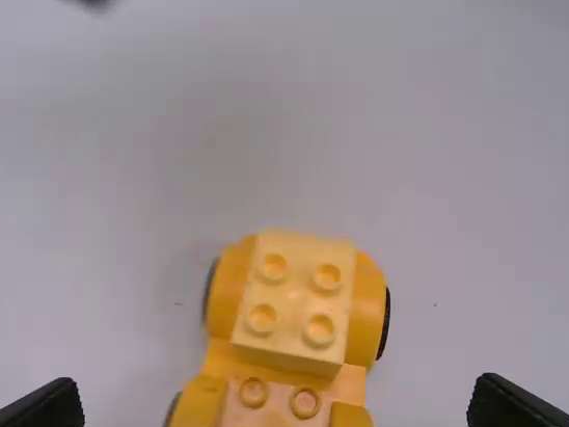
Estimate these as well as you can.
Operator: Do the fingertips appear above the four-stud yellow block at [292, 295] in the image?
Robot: no
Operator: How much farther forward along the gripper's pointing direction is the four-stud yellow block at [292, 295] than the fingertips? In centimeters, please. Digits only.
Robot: 3.3
